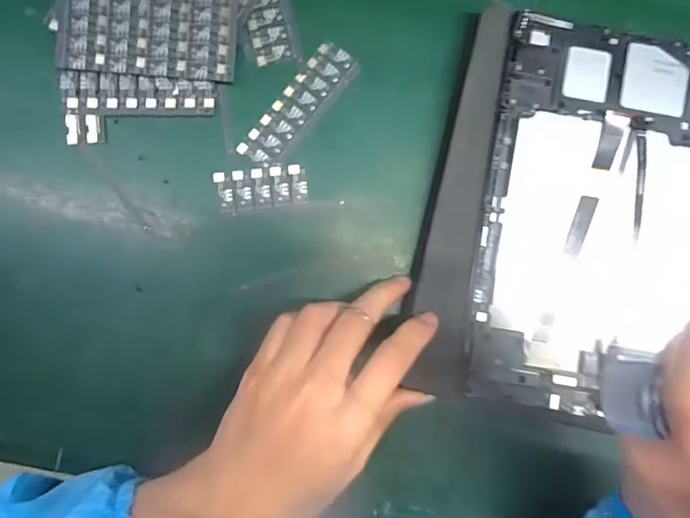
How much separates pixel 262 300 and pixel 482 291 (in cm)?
14.4

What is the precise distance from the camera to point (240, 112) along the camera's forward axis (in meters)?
0.316

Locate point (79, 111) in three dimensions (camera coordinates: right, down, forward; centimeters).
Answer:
(-17.0, -9.5, 30.7)

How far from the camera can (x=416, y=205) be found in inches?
12.39

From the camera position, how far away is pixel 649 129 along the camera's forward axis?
12.19 inches

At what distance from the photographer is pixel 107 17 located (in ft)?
1.003

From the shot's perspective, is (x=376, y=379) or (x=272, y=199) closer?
(x=376, y=379)

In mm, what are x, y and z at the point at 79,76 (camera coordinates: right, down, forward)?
(-169, -116, 306)

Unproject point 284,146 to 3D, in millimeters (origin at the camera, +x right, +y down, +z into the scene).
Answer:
(-40, -75, 319)

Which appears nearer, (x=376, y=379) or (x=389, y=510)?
(x=376, y=379)

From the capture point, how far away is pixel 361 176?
317mm

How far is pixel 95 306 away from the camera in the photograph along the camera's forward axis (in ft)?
1.026

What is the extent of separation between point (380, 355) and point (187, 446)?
143mm

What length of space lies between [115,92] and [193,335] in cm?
16.4

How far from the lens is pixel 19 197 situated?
304 mm

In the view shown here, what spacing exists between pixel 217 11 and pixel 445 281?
229 mm

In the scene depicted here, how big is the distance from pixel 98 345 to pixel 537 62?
0.335 metres

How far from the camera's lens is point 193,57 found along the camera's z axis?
0.308m

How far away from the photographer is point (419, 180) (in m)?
0.313

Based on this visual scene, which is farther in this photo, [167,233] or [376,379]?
[167,233]

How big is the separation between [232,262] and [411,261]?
11.8cm
